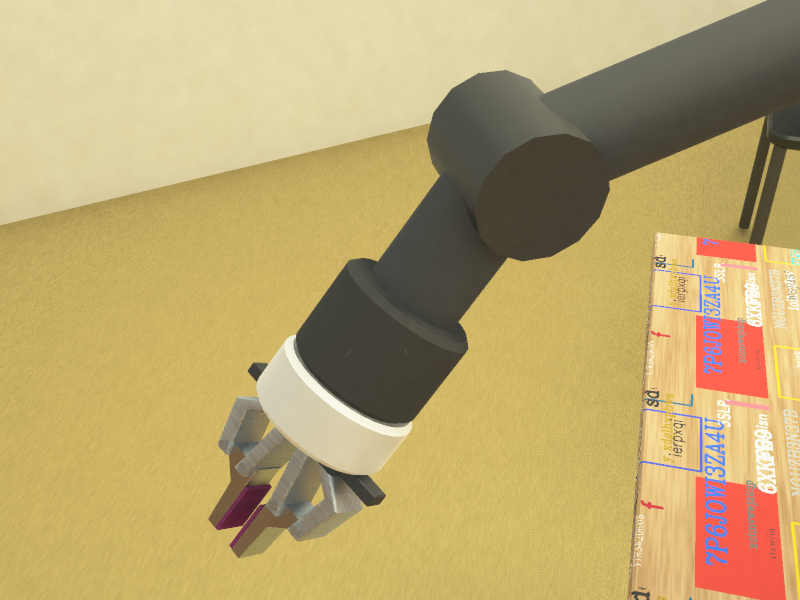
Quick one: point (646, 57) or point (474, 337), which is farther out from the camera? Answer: point (474, 337)
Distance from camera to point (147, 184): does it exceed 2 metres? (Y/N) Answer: Y
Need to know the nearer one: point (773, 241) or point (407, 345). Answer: point (407, 345)
